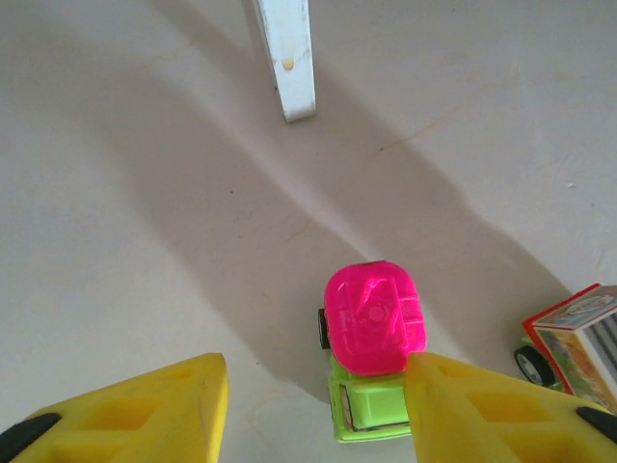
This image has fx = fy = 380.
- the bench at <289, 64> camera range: 10.8cm
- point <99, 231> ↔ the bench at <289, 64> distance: 9.1cm
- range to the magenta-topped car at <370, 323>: 9.5cm
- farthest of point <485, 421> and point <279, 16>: Point <279, 16>
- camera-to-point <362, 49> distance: 14.9cm
